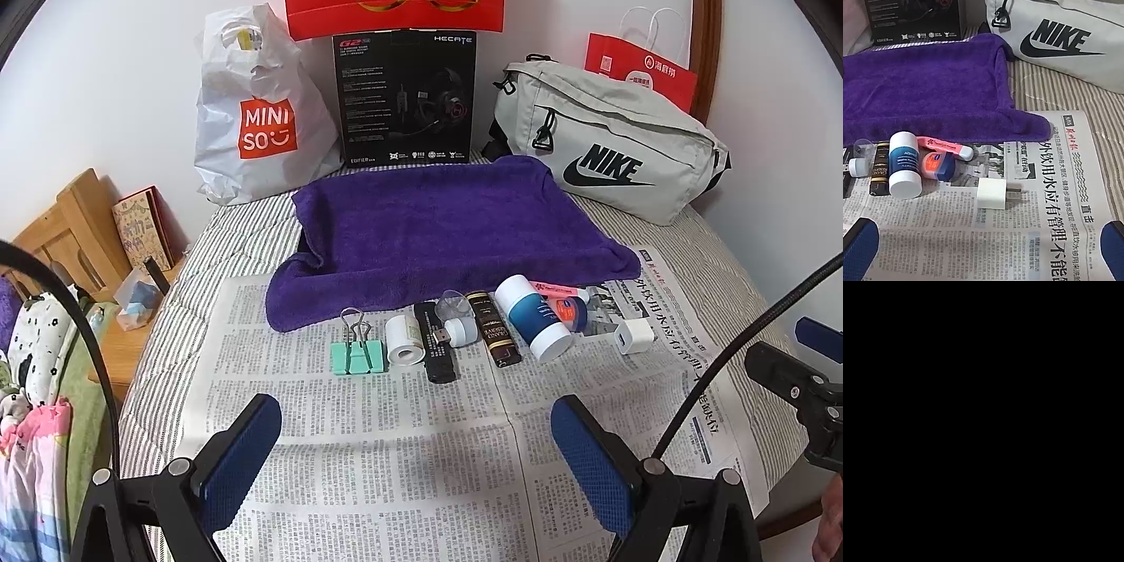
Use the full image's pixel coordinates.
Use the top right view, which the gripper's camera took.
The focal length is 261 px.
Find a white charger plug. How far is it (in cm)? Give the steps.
Position in the image: (993, 194)
Edges: (998, 209), (1000, 179)
Span in the image = sqrt((1000 - 998)^2 + (209 - 179)^2) = 30 px
True span: about 3.1 cm
Distance = focal length * true span / span in the image = 261 * 3.1 / 30 = 27.0 cm
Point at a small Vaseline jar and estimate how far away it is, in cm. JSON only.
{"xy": [938, 166], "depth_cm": 28.4}
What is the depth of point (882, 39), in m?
0.532
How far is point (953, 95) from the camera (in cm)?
39.3
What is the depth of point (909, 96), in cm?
39.6
